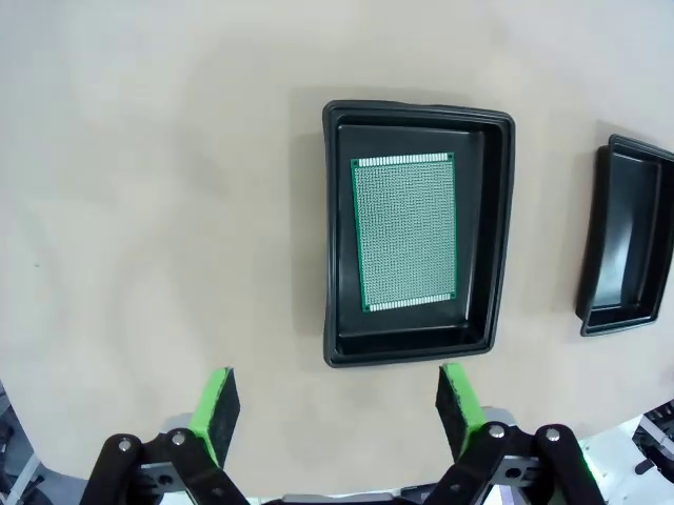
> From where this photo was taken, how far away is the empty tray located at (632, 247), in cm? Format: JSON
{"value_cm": 32.0}
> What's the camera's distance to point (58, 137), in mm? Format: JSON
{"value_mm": 233}
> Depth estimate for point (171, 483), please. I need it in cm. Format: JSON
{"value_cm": 10.1}
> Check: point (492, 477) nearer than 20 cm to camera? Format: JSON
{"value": true}
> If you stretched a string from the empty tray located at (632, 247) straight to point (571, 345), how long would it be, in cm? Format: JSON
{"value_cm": 12.6}
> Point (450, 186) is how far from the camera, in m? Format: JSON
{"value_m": 0.281}
